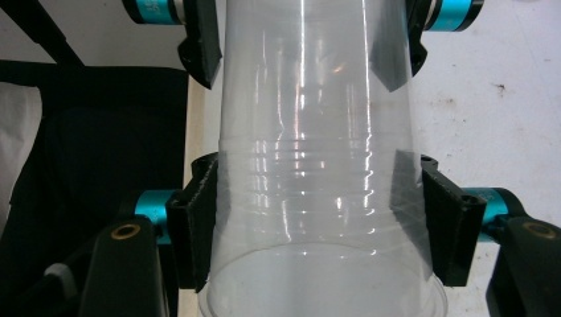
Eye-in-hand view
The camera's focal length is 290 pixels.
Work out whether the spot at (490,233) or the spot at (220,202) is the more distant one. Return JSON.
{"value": "spot at (220,202)"}
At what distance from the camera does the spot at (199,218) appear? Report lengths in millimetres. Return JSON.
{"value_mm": 76}
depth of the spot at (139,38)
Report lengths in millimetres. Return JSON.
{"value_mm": 1038}
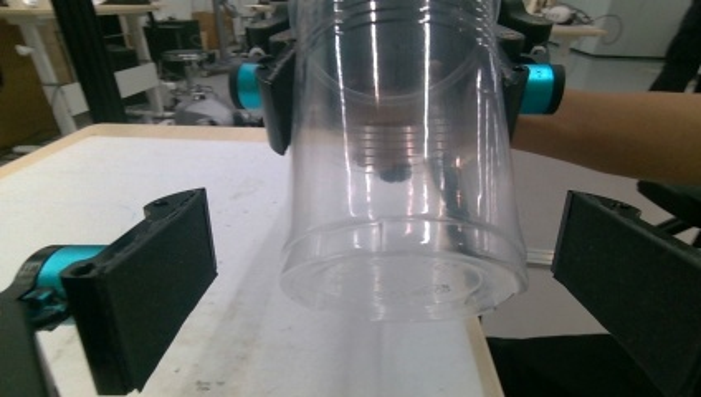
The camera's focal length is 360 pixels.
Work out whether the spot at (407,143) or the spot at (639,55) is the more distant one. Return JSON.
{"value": "spot at (639,55)"}
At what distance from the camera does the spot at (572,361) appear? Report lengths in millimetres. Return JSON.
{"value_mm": 331}
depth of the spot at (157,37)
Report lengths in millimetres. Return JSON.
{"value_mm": 3343}
